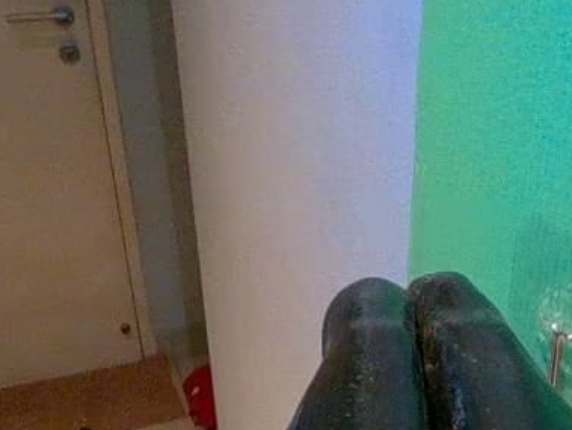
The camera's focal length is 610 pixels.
(1) Camera distance of point column 388, row 46, in cm? Digits only.
Solution: 24.3
(2) Checking: how far is point column 551, row 77 from point column 497, row 338, in cm? Digits only.
Solution: 10.1
(3) Point column 551, row 77 further away than point column 464, row 0? True or false?
Solution: False.
(4) Not the pixel distance, the real one: how far is point column 399, row 151 from point column 473, row 118, in cm? Digits only.
Solution: 5.8
